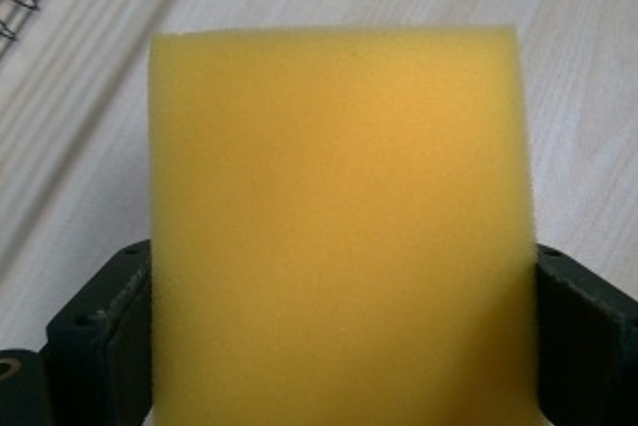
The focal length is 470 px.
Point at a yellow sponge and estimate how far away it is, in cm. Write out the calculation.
Pixel: (337, 268)
Edges: (155, 266), (532, 260)
Span in pixels = √((532 − 155)² + (266 − 260)²) = 377 px
Physical span ≈ 6.6 cm
Depth = focal length × physical span / span in pixels = 470 × 6.6 / 377 = 8.2 cm
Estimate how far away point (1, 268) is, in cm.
14.4
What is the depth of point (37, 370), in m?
0.064
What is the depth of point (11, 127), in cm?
15.0
